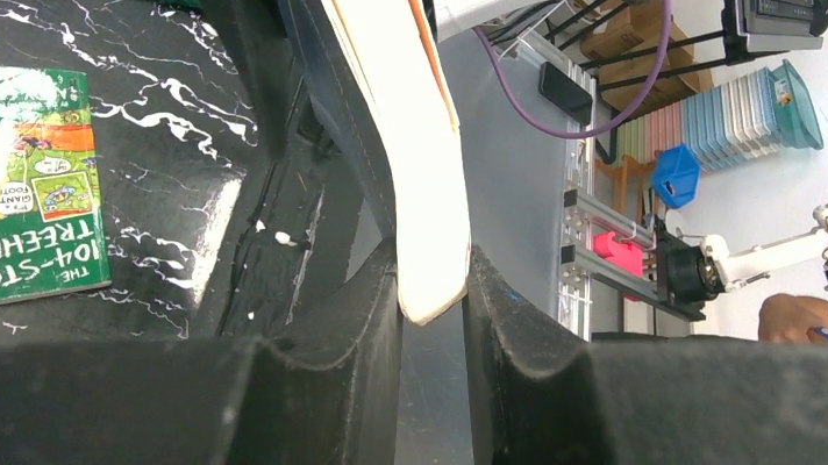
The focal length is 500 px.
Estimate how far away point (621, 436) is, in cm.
3.1
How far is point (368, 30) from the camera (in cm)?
12.8
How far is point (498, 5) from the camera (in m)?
0.520
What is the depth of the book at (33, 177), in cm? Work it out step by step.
Physical size ≈ 19.6 cm
Endpoints: (33, 70), (33, 297)
Size in the image = 297 - 70 = 227 px
Depth = focal length * physical size / size in the image = 500 * 19.6 / 227 = 43.2 cm
